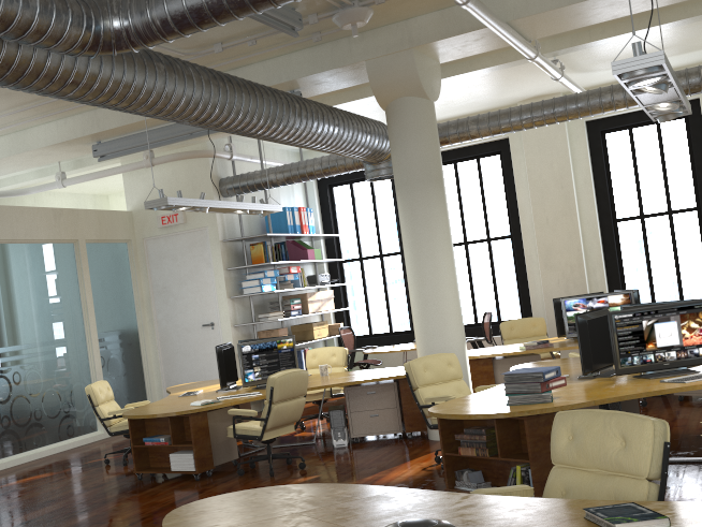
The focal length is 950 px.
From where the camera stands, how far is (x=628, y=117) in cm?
1665

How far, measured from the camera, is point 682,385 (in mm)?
7509

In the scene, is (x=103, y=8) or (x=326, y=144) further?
(x=326, y=144)

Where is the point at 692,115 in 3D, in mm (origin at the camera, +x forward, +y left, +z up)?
(16344, -5048, 2228)

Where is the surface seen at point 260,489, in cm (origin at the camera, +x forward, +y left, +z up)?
(497, 46, -119)

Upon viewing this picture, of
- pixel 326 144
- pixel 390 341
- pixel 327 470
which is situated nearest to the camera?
pixel 327 470

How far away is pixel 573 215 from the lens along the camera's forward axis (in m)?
16.5

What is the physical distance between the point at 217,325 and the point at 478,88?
5.22m

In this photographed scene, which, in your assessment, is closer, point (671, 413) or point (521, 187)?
point (671, 413)

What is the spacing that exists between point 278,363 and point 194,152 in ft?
14.7

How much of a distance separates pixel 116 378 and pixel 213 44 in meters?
6.43

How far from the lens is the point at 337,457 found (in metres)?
10.2

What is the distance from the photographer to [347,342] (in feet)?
52.8

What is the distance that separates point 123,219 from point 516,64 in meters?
6.25

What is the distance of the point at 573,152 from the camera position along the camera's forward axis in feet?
54.9

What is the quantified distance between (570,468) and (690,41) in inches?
423

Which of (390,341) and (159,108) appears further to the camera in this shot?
(390,341)

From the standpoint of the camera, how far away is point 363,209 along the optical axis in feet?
78.2

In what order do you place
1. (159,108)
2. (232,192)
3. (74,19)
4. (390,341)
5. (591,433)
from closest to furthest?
1. (591,433)
2. (74,19)
3. (159,108)
4. (232,192)
5. (390,341)

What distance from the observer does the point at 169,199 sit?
32.9 feet

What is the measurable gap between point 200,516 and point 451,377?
17.3ft

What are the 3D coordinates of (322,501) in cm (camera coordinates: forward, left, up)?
(456, 13, -113)

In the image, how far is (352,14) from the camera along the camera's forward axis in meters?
9.33
